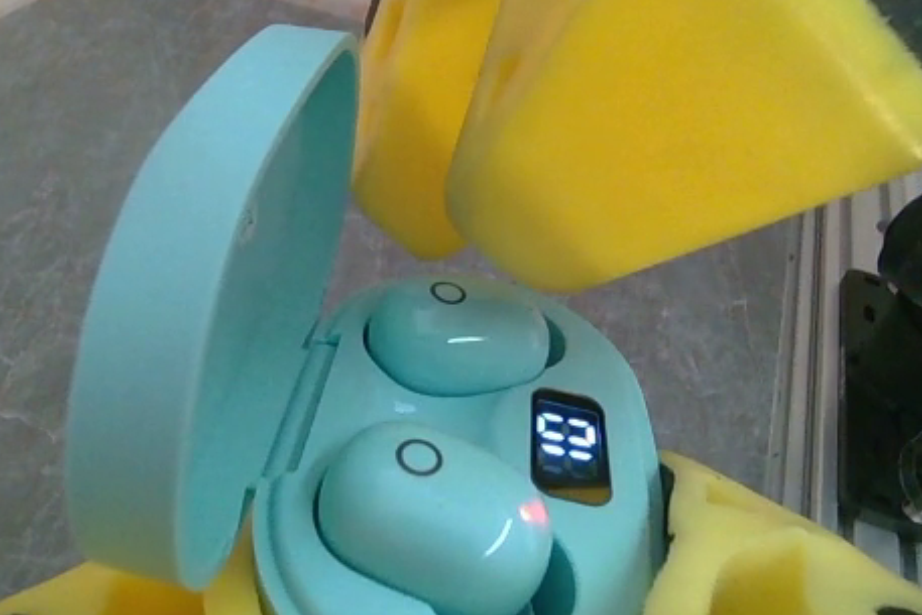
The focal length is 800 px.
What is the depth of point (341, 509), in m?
0.067
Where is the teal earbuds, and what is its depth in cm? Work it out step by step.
Location: (432, 529)
Edges: (331, 458), (541, 582)
Span in pixels = √((541 - 331)² + (582 - 458)²) = 244 px
Real span ≈ 2.1 cm
Depth = focal length · real span / span in pixels = 800 · 2.1 / 244 = 6.9 cm
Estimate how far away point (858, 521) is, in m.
0.404
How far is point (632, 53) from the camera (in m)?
0.062
